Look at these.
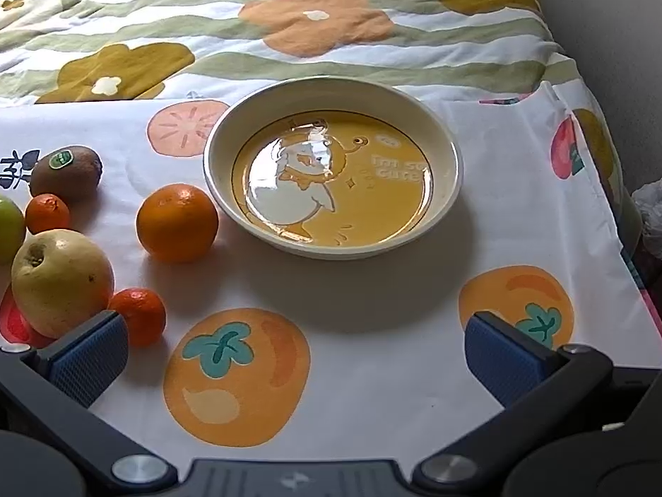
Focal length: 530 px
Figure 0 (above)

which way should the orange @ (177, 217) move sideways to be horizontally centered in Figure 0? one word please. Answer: Right.
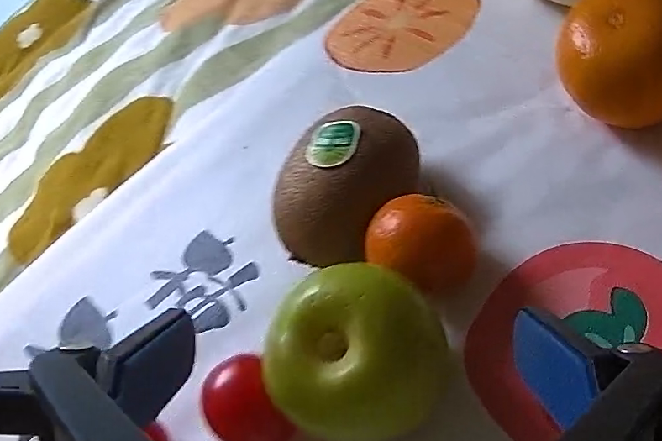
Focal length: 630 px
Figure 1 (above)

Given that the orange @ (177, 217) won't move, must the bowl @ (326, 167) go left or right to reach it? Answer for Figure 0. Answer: Left.
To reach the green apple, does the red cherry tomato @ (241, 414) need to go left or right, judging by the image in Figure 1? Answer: Right.
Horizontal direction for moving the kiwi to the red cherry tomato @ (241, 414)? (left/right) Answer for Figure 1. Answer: Left.
